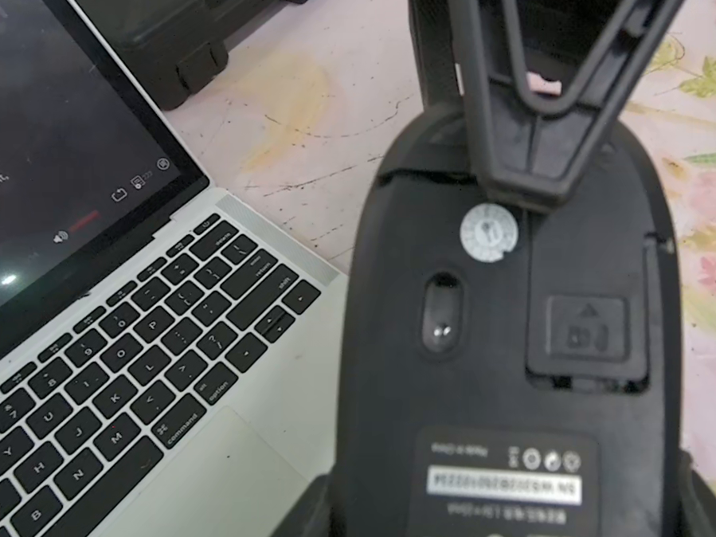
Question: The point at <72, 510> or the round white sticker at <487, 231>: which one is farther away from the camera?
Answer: the point at <72, 510>

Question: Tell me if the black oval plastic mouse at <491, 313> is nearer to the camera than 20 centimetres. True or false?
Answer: true

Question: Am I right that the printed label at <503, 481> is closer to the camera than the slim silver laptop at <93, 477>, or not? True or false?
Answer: true

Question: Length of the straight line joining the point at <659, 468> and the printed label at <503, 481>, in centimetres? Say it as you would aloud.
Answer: two centimetres

